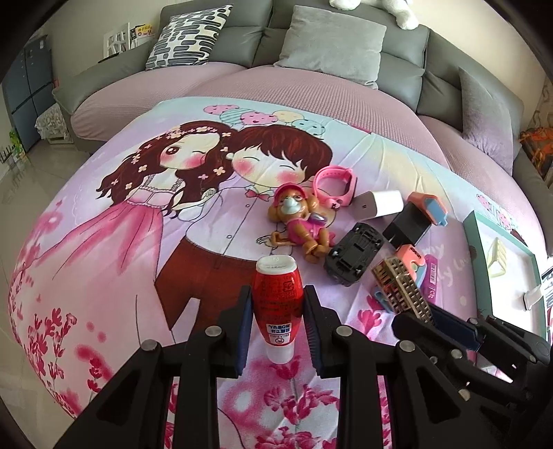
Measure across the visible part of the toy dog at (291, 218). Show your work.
Real size ≈ 6.6 cm
Edge pixels: (269, 208), (332, 236)
Apparent size = sqrt((332 - 269)^2 + (236 - 208)^2) = 69 px
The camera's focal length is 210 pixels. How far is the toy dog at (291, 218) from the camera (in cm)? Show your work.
Distance = focal length * real size / apparent size = 210 * 6.6 / 69 = 20.1 cm
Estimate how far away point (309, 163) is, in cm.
26.0
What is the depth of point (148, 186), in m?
0.217
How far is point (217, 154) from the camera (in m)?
0.251
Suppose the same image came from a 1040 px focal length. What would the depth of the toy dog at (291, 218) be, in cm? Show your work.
Distance = focal length * real size / apparent size = 1040 * 6.6 / 69 = 99.5 cm
